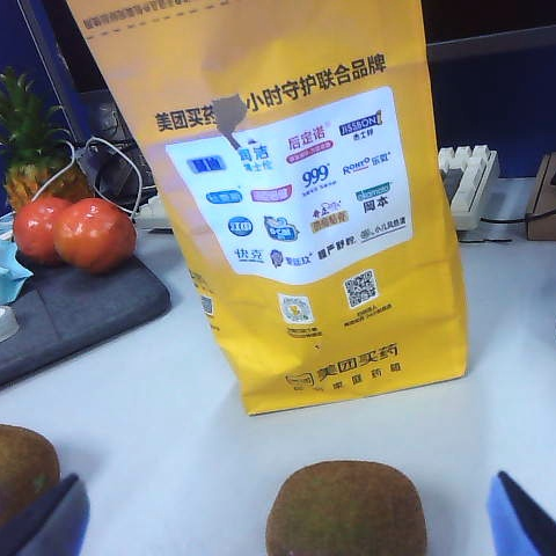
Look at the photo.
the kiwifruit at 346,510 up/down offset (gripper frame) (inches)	4.9 down
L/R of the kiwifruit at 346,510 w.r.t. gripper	right
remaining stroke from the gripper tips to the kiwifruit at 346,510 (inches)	3.1
